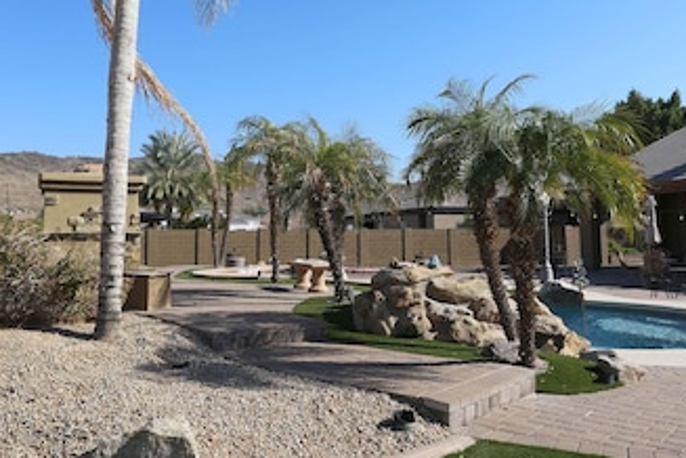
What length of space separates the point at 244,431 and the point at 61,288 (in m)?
4.74

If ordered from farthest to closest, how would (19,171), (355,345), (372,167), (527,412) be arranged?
1. (19,171)
2. (372,167)
3. (355,345)
4. (527,412)

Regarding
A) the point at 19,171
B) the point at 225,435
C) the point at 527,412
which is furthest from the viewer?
the point at 19,171

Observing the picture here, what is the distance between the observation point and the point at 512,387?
23.2ft

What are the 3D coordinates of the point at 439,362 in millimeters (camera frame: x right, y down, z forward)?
(1176, 1604, 8379)

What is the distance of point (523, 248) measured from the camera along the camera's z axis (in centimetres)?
833

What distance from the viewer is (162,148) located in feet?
135

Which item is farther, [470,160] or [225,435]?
[470,160]

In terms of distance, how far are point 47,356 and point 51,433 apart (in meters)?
1.98

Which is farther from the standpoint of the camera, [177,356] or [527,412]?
[177,356]

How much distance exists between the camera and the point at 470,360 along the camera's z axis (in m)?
8.52

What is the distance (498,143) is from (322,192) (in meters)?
7.52

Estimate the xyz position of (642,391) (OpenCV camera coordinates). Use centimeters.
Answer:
(327, 175, 756)

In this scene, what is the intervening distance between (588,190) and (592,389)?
2.45 metres

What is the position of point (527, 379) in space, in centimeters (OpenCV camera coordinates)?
(197, 158, 737)

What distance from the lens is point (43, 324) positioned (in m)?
9.01

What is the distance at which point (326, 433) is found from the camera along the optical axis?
5786 mm

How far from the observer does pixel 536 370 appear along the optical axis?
7889mm

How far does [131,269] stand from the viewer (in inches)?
503

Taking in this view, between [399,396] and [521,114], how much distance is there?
3.69 metres

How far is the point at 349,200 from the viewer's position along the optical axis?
53.1ft

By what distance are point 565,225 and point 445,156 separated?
23.1 metres

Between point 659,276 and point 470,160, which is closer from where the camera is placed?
point 470,160
